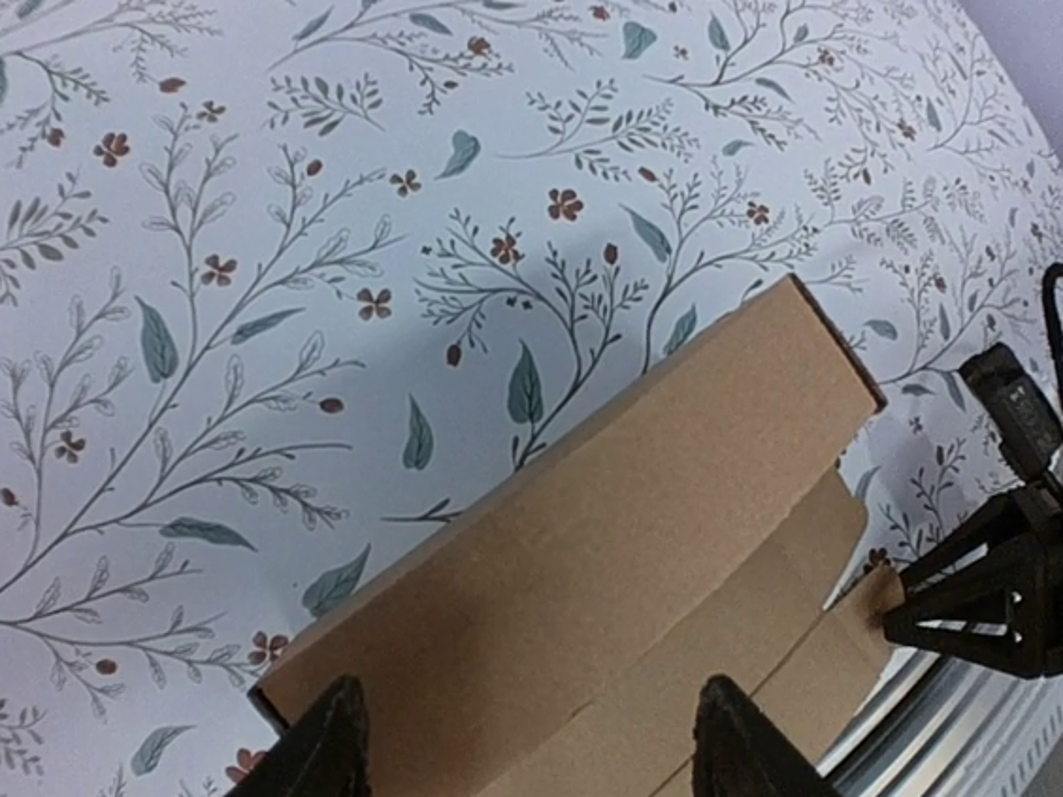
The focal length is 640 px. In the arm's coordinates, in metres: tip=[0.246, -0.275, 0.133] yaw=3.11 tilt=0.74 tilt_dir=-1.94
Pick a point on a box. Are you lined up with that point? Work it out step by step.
Box: at (534, 654)
Where the gripper would land, going straight down: (482, 670)
Gap right in the picture ≈ 0.011 m
Gap up in the picture ≈ 0.003 m
Picture right, in the arm's axes = (cos(yaw), sin(yaw)) = (cos(3.11), sin(3.11)) = (-1.000, 0.032)
Picture up, in the arm's axes = (-sin(yaw), cos(yaw)) = (-0.032, -1.000)
Move = gap right × picture right + gap up × picture up = 0.011 × (-1.000, 0.032) + 0.003 × (-0.032, -1.000) = (-0.011, -0.003) m
New position = tip + move = (0.246, -0.275) + (-0.011, -0.003) = (0.235, -0.278) m
Distance to move = √((-0.011)² + (-0.003)²) = 0.011 m
Lined up (within 0.02 m)? 0.011 < 0.02, so yes
